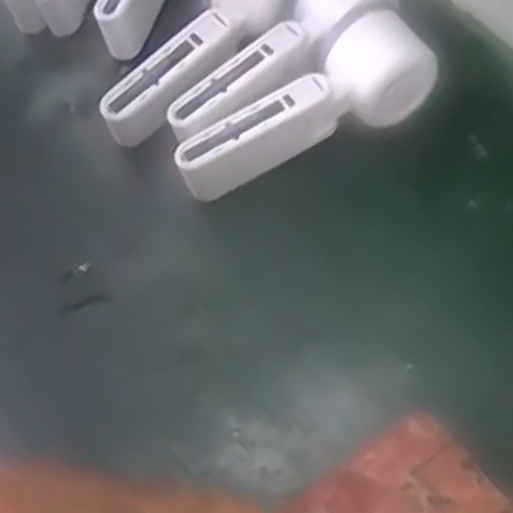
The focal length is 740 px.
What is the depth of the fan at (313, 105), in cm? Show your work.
Endpoints: (196, 198), (421, 41)
Physical size ≈ 16.5 cm
Apparent size = √((421 - 196)² + (198 - 41)²) = 274 px
Distance = focal length · physical size / apparent size = 740 · 16.5 / 274 = 44.6 cm
